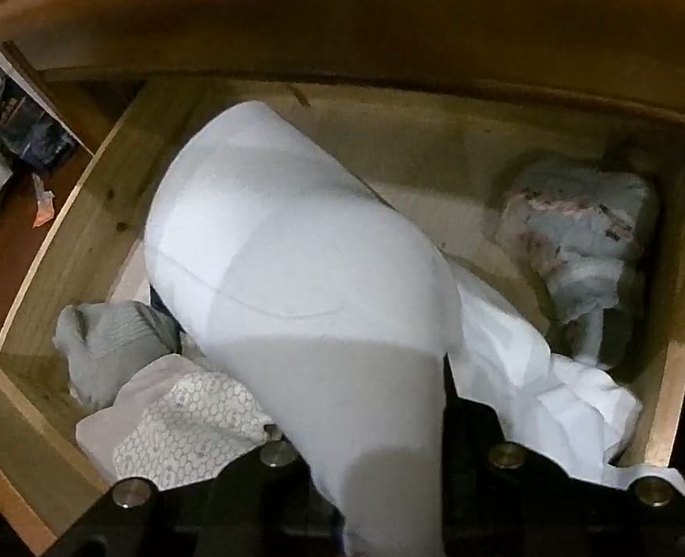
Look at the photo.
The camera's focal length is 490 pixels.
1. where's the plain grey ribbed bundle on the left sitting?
It's inside the open drawer, next to the patterned cloth.
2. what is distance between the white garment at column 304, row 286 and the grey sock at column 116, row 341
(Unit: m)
0.226
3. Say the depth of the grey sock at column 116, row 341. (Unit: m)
0.271
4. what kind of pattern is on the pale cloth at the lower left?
a honeycomb-like pattern
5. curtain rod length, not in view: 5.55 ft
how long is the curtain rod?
5.55 ft
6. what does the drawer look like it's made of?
It looks like it's made of wood.
